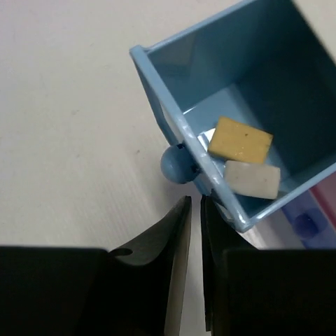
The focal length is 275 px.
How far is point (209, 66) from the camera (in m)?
0.14
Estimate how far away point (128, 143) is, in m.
0.25
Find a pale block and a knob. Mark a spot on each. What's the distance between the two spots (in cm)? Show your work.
Pale block: pixel (253, 179), depth ≈ 12.0 cm
Knob: pixel (175, 166), depth ≈ 12.4 cm
Difference in the image plane ≈ 3.4 cm
Depth difference = 12.4 − 12.0 = 0.4 cm
Total distance = √(difference in the image plane² + depth difference²) = √(3.4² + 0.4²) = 3.4 cm
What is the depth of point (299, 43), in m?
0.17
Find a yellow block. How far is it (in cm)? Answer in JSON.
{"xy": [242, 139], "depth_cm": 15.1}
